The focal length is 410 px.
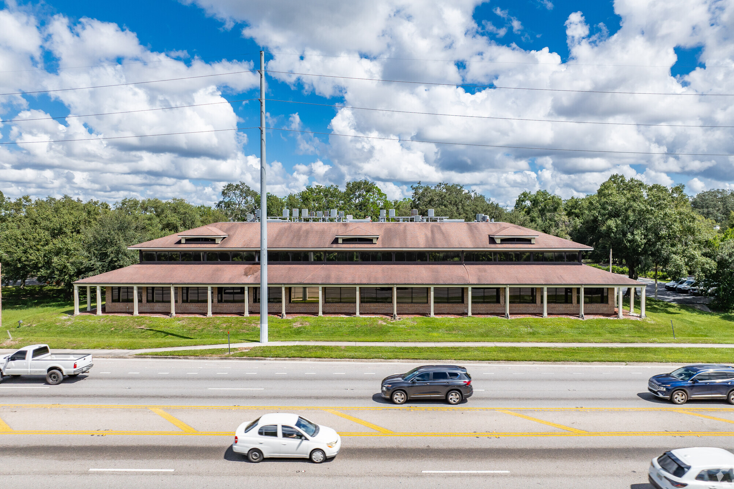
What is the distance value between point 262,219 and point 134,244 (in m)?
28.4

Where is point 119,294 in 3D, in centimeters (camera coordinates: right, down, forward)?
(-2477, 501, 4134)

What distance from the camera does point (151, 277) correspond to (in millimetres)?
39834

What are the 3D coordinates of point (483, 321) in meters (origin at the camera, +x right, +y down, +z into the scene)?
(10.34, 6.87, 36.54)

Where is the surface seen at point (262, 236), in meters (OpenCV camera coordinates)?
(-7.67, -0.59, 30.11)

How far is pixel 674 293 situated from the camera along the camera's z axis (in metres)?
56.4

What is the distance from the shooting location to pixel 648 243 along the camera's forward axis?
46771 millimetres

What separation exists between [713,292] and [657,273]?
31.6m

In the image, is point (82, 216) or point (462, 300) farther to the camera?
point (82, 216)

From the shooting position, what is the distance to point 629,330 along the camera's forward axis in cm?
3506

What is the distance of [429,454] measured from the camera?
1328cm

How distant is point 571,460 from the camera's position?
42.1ft

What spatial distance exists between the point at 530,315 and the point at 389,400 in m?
25.5

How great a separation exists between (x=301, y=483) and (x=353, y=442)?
2.81 metres

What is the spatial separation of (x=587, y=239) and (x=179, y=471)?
211ft

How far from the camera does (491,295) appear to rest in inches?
1588

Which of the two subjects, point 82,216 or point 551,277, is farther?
point 82,216

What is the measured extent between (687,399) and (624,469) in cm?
864

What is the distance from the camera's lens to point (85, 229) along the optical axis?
51961mm

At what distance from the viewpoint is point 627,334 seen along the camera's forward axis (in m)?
34.1

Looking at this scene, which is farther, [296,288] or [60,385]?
[296,288]

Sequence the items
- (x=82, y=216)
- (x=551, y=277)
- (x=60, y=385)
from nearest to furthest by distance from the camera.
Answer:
(x=60, y=385) < (x=551, y=277) < (x=82, y=216)

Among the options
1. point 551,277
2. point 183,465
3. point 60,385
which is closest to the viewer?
point 183,465
